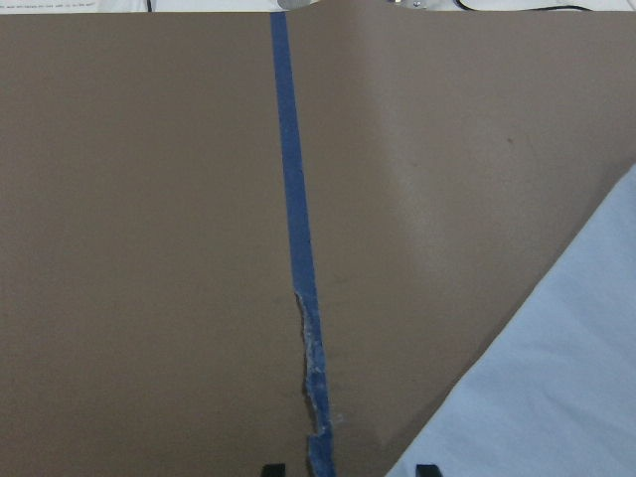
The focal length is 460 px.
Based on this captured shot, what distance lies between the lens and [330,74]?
271mm

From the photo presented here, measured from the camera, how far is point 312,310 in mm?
197

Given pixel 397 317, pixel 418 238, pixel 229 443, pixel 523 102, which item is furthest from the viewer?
pixel 523 102

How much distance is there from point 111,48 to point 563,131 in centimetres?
26.4

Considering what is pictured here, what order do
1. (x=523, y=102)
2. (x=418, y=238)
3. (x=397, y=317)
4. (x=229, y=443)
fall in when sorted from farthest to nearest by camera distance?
(x=523, y=102), (x=418, y=238), (x=397, y=317), (x=229, y=443)

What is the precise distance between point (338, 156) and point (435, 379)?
4.69 inches

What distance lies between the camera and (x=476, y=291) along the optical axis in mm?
207

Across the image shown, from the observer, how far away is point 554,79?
0.282 meters

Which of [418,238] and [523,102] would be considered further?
[523,102]

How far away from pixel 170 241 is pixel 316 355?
0.083 metres

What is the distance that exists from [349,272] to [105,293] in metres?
0.105

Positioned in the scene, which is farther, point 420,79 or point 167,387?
point 420,79

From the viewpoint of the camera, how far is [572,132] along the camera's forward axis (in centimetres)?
26.0

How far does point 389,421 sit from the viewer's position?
17.7 cm

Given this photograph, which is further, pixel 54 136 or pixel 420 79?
pixel 420 79

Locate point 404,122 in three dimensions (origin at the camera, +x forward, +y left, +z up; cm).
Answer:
(25.5, -4.8, 6.5)

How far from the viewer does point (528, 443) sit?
17.6 cm

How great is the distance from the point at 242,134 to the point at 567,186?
0.172 meters

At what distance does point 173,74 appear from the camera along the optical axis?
0.262 meters

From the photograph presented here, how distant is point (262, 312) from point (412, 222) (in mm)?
84

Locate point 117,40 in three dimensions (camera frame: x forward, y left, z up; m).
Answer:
(0.273, 0.119, 0.119)

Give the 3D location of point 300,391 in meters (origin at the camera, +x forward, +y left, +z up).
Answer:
(0.180, 0.007, -0.058)

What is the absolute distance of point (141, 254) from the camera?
0.205m
